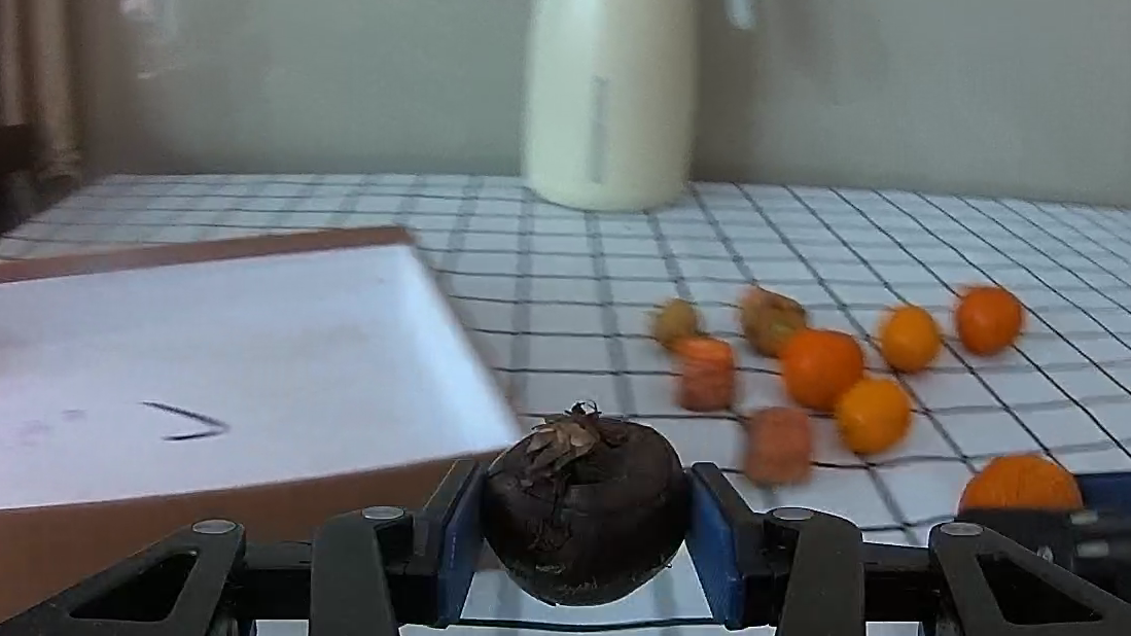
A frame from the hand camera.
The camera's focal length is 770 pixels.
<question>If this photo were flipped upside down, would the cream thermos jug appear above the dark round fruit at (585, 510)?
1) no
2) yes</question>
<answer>1</answer>
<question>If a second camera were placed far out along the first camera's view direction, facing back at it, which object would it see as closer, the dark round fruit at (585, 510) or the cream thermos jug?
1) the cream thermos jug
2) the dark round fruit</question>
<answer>1</answer>
